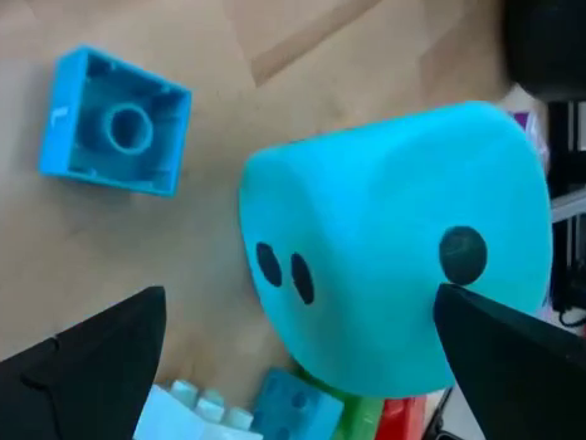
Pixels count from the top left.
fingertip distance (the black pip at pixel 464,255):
1.9 inches
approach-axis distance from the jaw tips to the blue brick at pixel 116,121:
0.6 inches
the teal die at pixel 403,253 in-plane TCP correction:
right 1.0 inches, up 0.5 inches
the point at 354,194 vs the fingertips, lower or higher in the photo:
higher
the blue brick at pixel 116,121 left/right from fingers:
left 2.0 inches
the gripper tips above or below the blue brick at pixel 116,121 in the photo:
below
